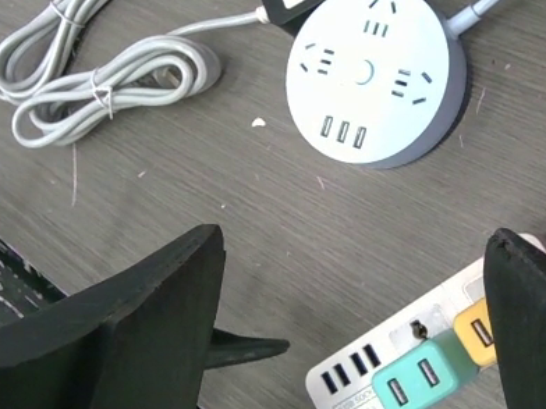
Is a leftward sweep from the image centre the one that risks meeting the teal plug at pixel (415, 381)?
[1] no
[2] yes
Answer: 1
If a hook dragged the teal plug at pixel (415, 381) horizontally until it lined up with the picture's centre, would it move right or left?
[1] left
[2] right
Answer: 1
